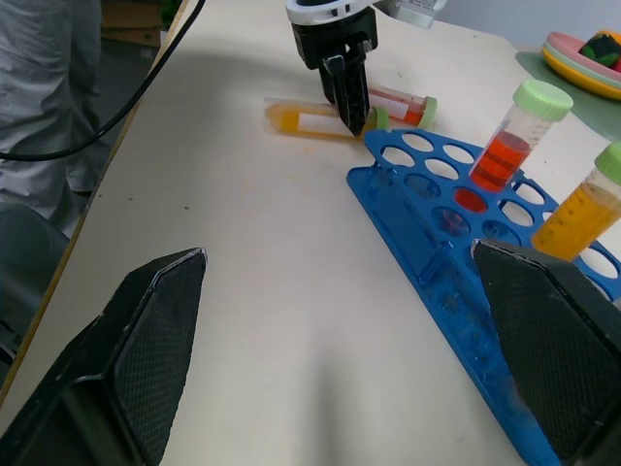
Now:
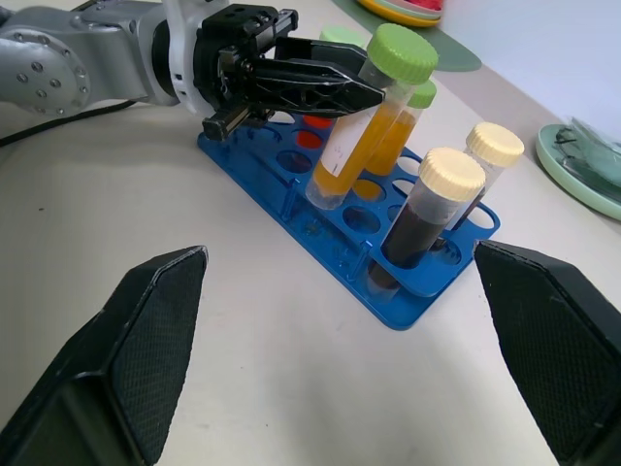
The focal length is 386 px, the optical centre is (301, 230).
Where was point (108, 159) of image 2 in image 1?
[258, 175]
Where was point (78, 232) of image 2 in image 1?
[210, 238]
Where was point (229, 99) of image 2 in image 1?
moved
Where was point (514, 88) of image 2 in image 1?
out of view
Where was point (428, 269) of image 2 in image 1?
hidden
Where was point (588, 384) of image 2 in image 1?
on the gripper
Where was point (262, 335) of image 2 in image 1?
[362, 414]
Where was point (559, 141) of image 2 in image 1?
out of view
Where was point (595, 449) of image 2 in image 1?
on the gripper
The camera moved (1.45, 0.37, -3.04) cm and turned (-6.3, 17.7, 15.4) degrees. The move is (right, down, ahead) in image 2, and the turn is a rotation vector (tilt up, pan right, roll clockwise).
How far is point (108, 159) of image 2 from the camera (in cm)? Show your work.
In image 1: (258, 175)
Lens distortion: small
Without the rotation = (258, 175) rotated by (6.3, -17.7, -15.4) degrees = (106, 156)
Disparity in y = 156 - 159 = -3 px, too small to triangulate
Depth: about 30.8 cm
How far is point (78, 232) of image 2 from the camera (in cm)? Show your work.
In image 1: (210, 238)
Lens distortion: small
Without the rotation = (210, 238) rotated by (6.3, -17.7, -15.4) degrees = (71, 239)
Disparity in x = 71 - 78 = -7 px, too small to triangulate
Depth: about 25.6 cm
